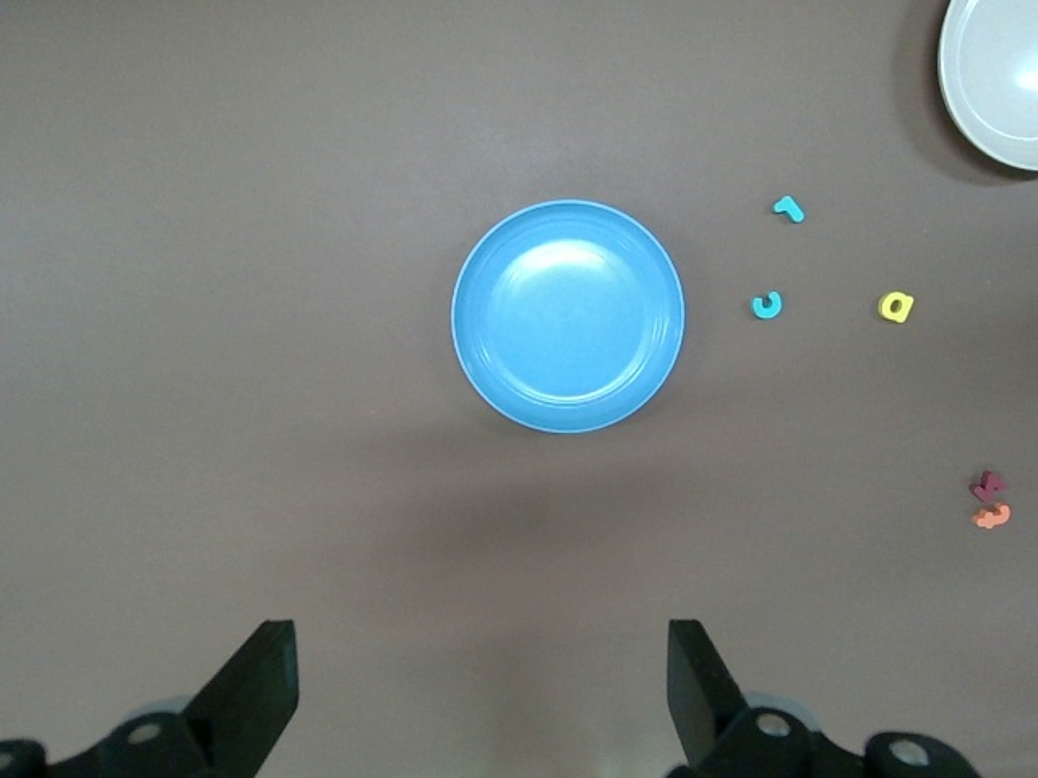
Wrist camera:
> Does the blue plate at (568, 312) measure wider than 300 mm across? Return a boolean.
False
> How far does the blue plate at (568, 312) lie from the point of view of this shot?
Approximately 54.8 cm
